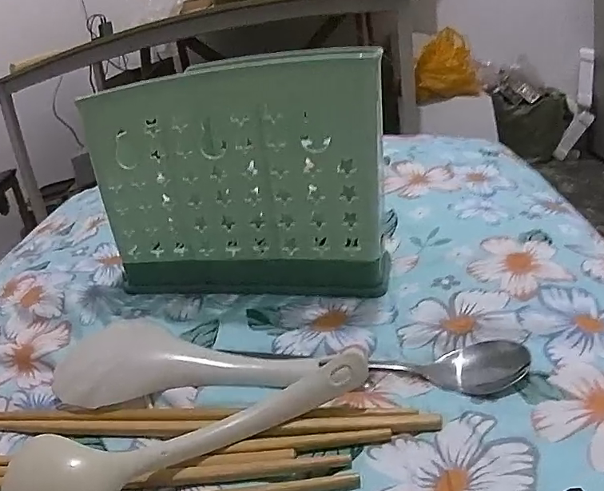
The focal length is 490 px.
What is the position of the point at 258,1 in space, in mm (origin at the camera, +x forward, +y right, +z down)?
(998, -104, -550)

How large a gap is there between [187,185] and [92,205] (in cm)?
29.0

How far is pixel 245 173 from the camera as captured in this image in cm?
27.9

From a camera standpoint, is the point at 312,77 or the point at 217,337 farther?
the point at 217,337

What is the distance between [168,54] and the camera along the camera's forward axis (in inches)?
84.56

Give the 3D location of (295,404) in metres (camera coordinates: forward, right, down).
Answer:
(0.201, -0.003, 0.067)

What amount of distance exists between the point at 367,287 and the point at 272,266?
60 mm

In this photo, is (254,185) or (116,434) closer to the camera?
(116,434)

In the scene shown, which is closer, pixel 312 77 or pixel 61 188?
pixel 312 77

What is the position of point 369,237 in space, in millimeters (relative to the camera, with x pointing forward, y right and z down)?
(283, 39, -5)

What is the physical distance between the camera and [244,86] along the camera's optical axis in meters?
0.25

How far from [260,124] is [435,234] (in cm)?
14.9

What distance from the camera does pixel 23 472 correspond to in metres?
0.16

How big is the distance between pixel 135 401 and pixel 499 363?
0.590ft

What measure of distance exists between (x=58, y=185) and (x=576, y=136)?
89.48 inches

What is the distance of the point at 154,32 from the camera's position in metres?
1.07

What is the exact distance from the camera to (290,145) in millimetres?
265

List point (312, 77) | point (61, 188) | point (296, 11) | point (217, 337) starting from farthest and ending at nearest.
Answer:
point (61, 188), point (296, 11), point (217, 337), point (312, 77)

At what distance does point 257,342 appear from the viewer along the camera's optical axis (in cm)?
26.1

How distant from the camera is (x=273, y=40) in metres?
1.96

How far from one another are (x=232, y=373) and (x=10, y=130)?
1.41m

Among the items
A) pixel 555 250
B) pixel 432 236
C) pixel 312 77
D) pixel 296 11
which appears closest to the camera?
pixel 312 77

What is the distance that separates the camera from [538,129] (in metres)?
1.90
